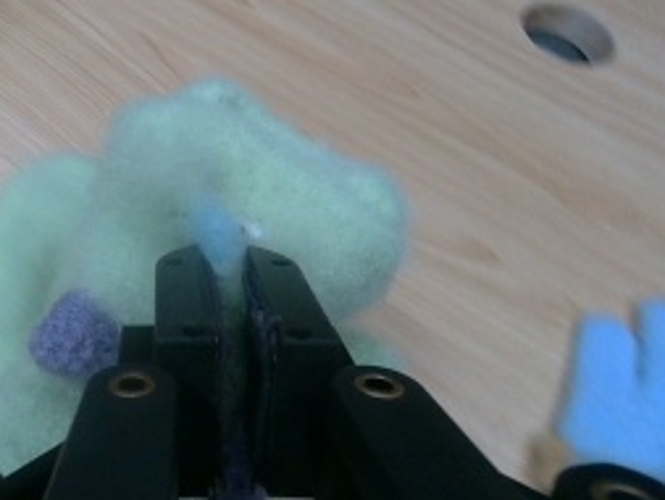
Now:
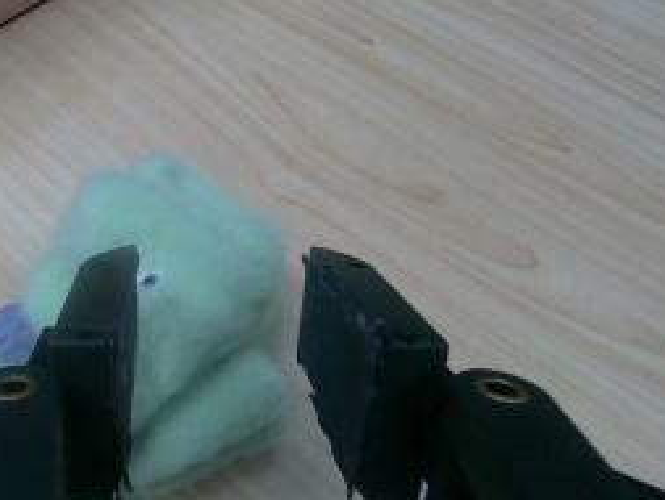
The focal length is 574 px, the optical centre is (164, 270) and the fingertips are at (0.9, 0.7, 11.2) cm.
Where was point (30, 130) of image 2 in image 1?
out of view
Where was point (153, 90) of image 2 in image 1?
[46, 53]
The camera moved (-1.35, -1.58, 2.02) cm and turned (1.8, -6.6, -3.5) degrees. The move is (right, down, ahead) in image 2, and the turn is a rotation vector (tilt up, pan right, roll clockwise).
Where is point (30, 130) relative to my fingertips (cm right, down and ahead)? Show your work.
Same point in image 1: out of view, so can't triangulate
Depth ≈ 24.6 cm
Right of the camera = (x - centre x) * depth / focal length = (30 - 164) * 24.6 / 574 = -5.7 cm
Down from the camera = (y - centre y) * depth / focal length = (130 - 270) * 24.6 / 574 = -6.0 cm
Offset = (right, down, depth) - fingertips = (-5.7, -6.0, 24.6) - (0.9, 0.7, 11.2) = (-6.6, -6.7, 13.4) cm
Would the fingertips close on that exact spot? no
